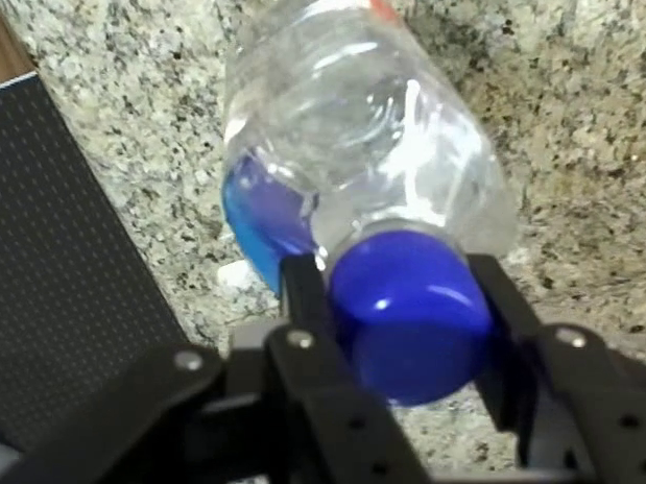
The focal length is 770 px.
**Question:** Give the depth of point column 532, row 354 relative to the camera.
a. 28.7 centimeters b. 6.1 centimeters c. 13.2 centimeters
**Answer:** c

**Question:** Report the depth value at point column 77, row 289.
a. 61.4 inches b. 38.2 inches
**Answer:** a

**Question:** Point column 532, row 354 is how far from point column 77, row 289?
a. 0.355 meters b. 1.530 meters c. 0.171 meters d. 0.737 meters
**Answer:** b

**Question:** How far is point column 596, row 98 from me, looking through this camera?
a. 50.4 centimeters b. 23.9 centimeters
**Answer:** a

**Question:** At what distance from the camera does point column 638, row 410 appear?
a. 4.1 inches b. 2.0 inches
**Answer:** a

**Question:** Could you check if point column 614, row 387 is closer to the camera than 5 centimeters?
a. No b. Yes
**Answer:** a

